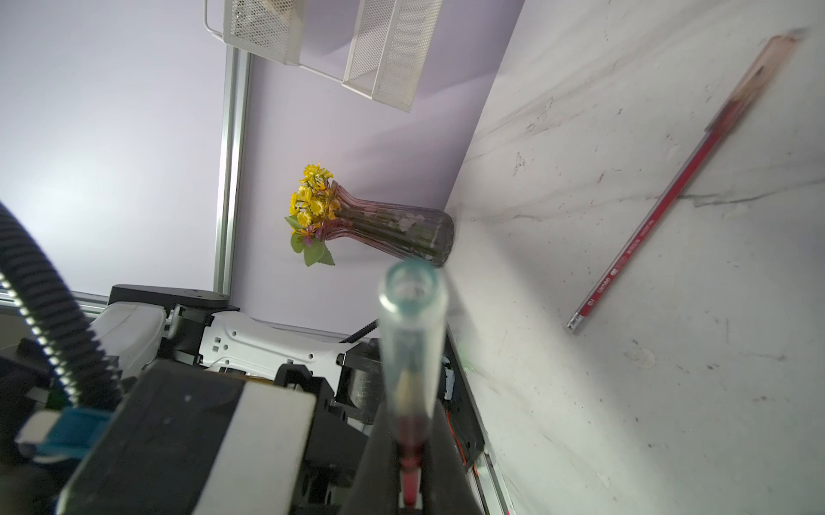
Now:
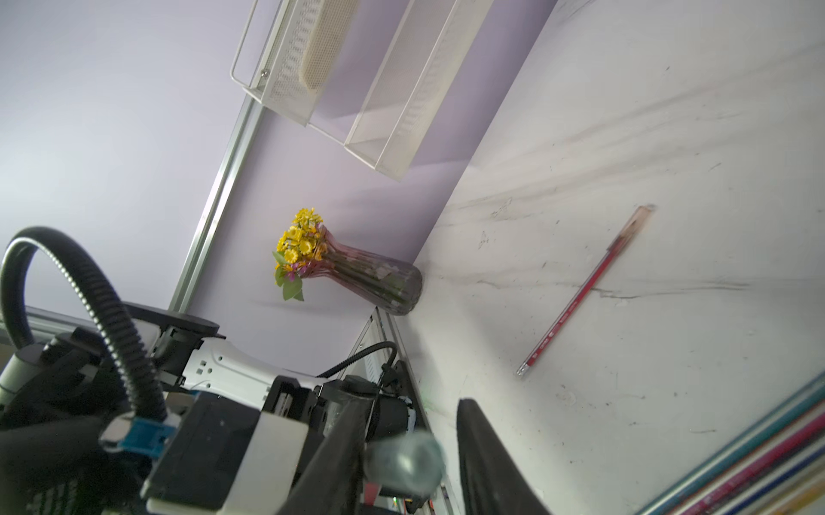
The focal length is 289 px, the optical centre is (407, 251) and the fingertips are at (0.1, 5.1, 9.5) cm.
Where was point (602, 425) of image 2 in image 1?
[701, 398]
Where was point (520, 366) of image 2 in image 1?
[572, 317]
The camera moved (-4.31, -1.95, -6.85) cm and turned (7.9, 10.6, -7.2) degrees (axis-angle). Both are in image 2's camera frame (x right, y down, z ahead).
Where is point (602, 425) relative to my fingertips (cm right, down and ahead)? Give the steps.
In image 1: (701, 398)
Lens distortion: small, but non-square pixels can throw off triangulation
Depth by eye ~ 23.8 cm
Right of the camera ~ 16.1 cm
Down from the camera ~ 13.4 cm
From the fingertips = (right, down, depth) - fingertips = (16.1, 13.4, 23.8) - (0.1, 5.1, 9.5) = (16.0, 8.3, 14.3) cm
Between the fingers? no
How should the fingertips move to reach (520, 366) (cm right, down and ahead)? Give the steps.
In image 1: (572, 317)
Lens distortion: small
With the camera's turn undone = (572, 317) rotated by (-7.9, -10.6, 7.2) degrees = (501, 370)
Disparity in x = 501 - 520 = -19 px
Pixels from centre = 501 - 407 = 94 px
Depth = (focal length * move right - pixels from centre * move ahead) / disparity = (289 * (-4.31) - 94 * (-6.85)) / (-19) = (-1245.59 - (-643.9)) / (-19) = -601.69 / (-19) = 31.7 cm
Right of the camera ~ 12.4 cm
Down from the camera ~ 11.7 cm
From the fingertips = (right, down, depth) - fingertips = (12.4, 11.7, 31.7) - (0.1, 5.1, 9.5) = (12.3, 6.6, 22.2) cm
Between the fingers? no
